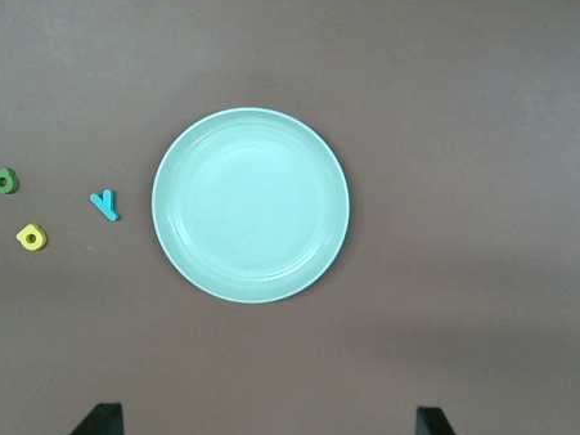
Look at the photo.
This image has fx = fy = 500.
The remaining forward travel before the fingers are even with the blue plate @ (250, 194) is 36 cm.
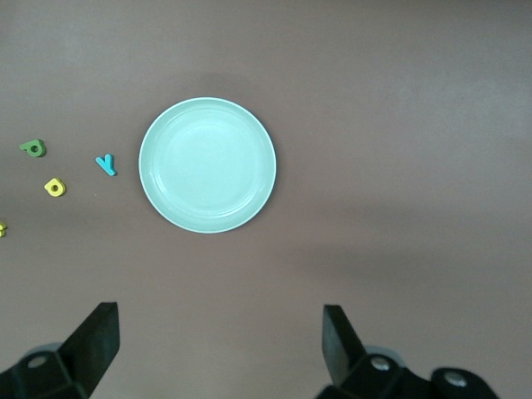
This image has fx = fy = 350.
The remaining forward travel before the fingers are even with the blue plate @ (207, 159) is 37 cm.
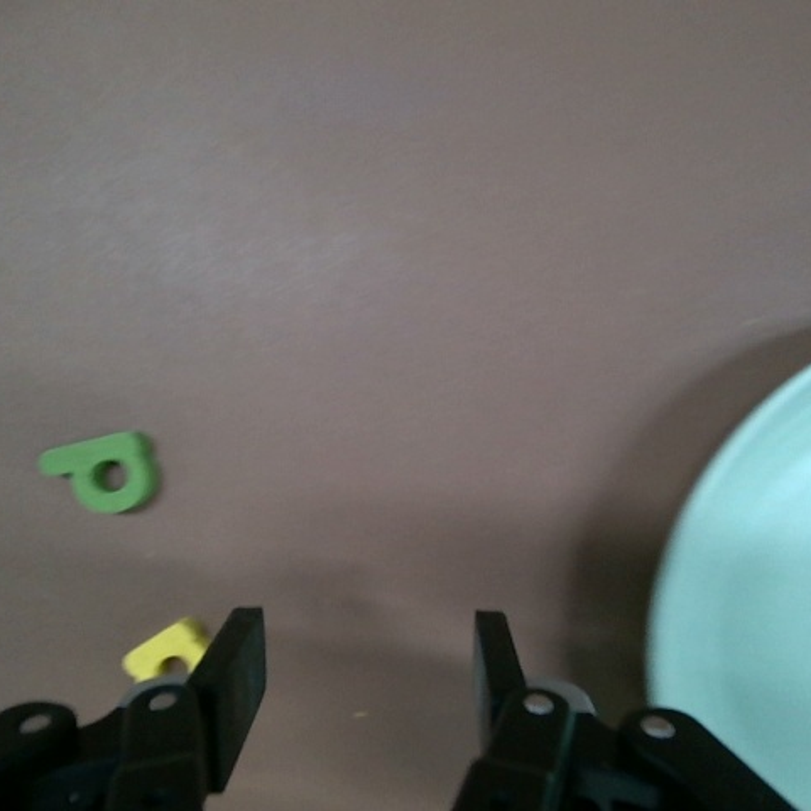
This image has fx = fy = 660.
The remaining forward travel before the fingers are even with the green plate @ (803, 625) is 3 cm.
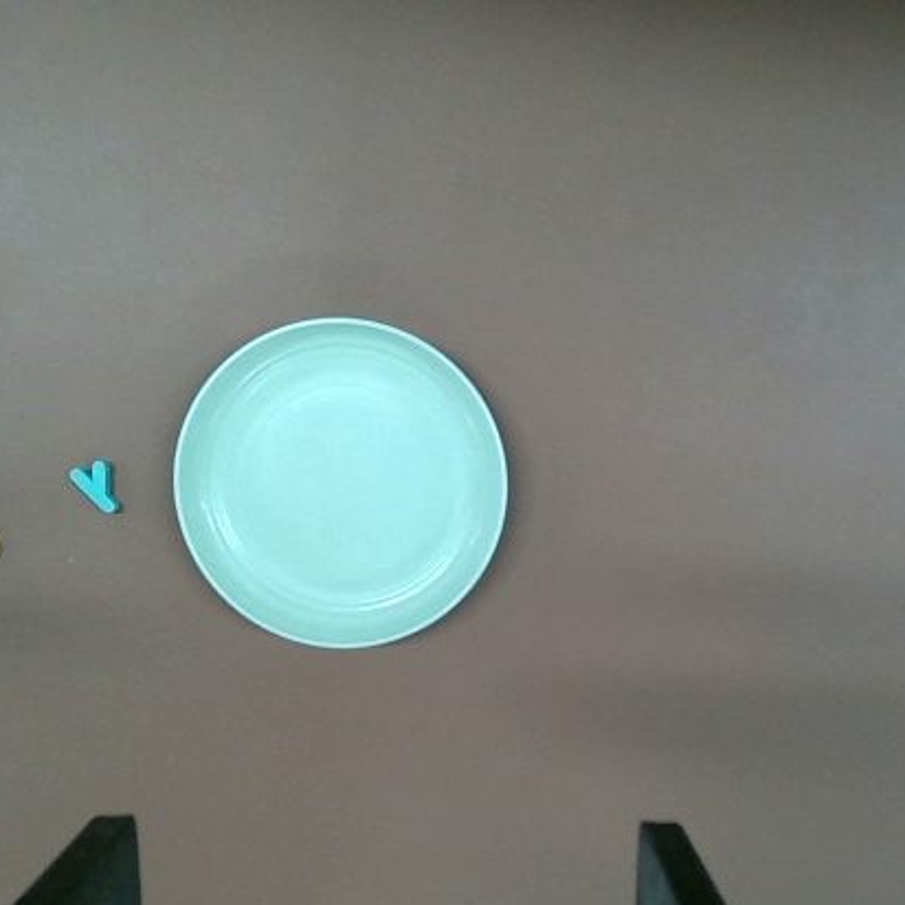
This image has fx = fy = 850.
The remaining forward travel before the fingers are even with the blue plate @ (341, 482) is 37 cm.
